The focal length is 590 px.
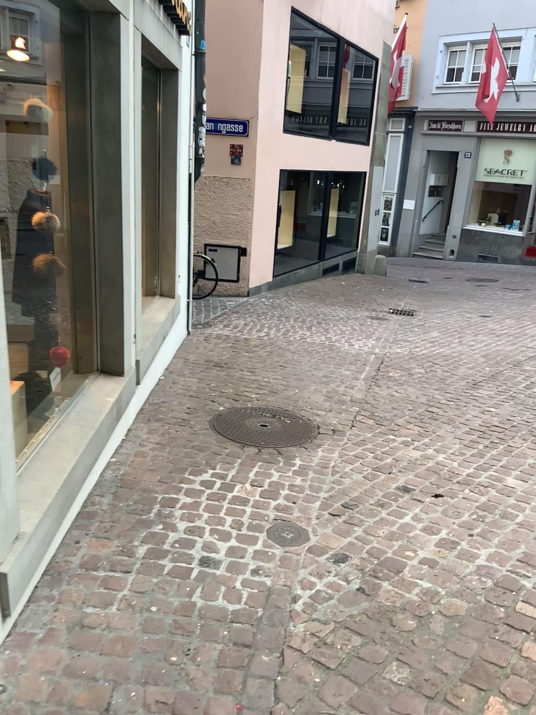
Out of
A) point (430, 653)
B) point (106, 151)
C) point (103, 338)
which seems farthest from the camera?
point (103, 338)

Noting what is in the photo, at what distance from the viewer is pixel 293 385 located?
4.80 meters

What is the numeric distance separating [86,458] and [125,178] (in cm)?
155

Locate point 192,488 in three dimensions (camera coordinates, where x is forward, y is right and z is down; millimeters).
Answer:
(3010, -377, 705)

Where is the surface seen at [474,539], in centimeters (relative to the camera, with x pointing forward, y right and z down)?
(260, 91, 83)

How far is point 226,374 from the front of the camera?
4.93 m

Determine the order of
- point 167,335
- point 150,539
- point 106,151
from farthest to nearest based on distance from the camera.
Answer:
point 167,335
point 106,151
point 150,539

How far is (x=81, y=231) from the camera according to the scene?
10.7 feet

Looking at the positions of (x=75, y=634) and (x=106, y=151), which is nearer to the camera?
(x=75, y=634)

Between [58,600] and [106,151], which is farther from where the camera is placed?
[106,151]

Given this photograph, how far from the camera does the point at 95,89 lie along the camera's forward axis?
3.05 metres

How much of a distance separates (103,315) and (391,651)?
231 centimetres

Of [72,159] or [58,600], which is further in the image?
[72,159]

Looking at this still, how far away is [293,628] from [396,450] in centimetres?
174

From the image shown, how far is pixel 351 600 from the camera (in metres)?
2.22

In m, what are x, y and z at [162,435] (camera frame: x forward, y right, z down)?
(3.64, -0.64, 0.53)

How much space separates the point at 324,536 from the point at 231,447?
3.44 ft

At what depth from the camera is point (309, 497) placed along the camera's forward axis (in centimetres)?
302

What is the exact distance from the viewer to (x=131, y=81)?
3209 millimetres

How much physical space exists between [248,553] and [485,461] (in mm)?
1647

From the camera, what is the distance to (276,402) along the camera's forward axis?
440cm

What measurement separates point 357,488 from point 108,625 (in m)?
1.51

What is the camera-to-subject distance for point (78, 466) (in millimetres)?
2586
